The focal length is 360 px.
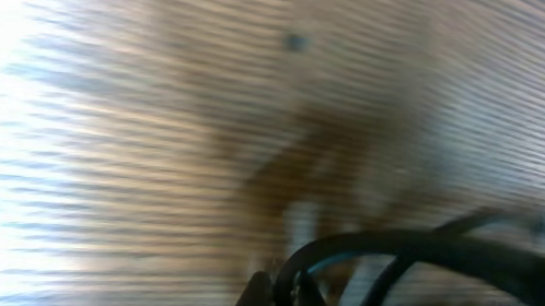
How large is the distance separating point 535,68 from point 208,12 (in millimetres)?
109

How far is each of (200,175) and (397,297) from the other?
0.284ft

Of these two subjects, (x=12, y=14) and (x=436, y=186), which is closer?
(x=12, y=14)

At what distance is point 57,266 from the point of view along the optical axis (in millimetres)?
86

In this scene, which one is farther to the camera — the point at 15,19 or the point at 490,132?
the point at 490,132

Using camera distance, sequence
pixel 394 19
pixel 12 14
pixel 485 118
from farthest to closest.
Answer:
pixel 485 118 > pixel 394 19 > pixel 12 14

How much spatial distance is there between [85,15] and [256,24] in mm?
36

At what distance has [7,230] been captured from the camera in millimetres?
80

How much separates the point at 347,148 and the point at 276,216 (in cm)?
2.8

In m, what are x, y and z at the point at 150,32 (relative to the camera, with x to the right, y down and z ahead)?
(-0.026, -0.026, 0.078)

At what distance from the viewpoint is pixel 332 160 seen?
0.334 ft

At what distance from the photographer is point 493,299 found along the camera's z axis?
14.5 centimetres

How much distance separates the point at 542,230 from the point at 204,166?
146mm

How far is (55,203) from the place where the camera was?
0.268ft

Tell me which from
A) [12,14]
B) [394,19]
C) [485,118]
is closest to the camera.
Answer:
[12,14]

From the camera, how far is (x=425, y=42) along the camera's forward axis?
10.0 cm

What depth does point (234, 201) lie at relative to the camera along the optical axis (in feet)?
0.314

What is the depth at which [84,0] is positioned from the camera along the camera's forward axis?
7.3 centimetres

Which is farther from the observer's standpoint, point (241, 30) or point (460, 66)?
point (460, 66)

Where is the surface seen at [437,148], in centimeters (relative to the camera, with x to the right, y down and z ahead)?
(5.3, -0.2, 11.3)

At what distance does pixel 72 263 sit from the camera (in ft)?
0.285

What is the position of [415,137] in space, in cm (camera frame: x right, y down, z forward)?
(4.4, -0.5, 10.9)
